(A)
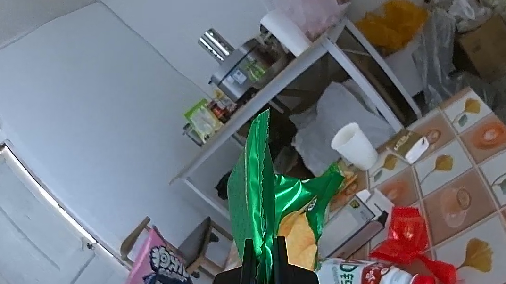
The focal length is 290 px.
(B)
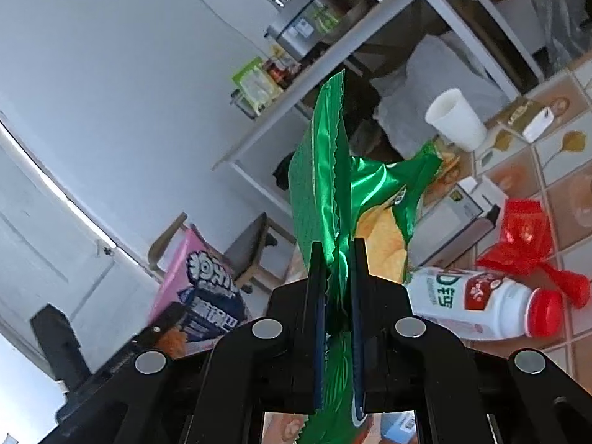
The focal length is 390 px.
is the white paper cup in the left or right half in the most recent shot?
right
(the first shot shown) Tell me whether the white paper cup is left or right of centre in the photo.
right
